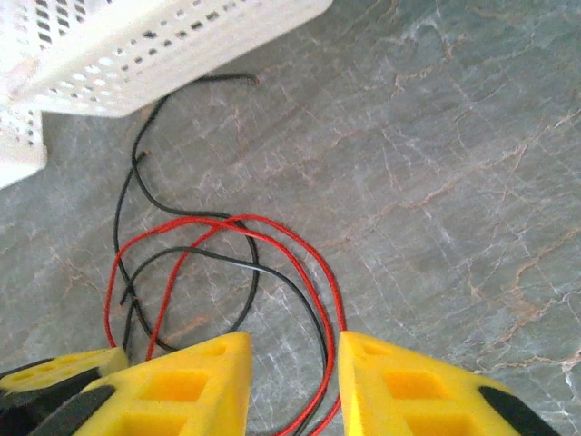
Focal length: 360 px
What is the distance between the camera and the point at (164, 393)?
=> 0.071 m
what is distance of the point at (434, 306) to the camera
=> 0.185 m
Depth reading at the point at (493, 315)?
=> 0.175 m
